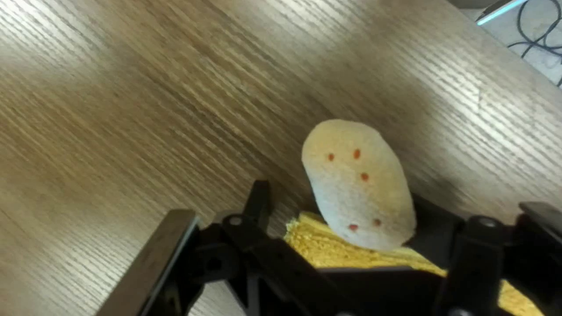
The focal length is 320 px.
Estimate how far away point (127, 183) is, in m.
0.17
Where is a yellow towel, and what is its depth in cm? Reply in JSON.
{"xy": [328, 253], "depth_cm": 15.2}
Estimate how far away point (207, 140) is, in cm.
16.1
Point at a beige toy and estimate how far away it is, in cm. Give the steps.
Position in the image: (350, 159)
Edges: (336, 119), (381, 250)
Size in the image = sqrt((381 - 336)^2 + (250 - 119)^2) = 139 px
True size ≈ 5.7 cm
Depth = focal length * true size / size in the image = 320 * 5.7 / 139 = 13.1 cm
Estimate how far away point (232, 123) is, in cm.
15.8
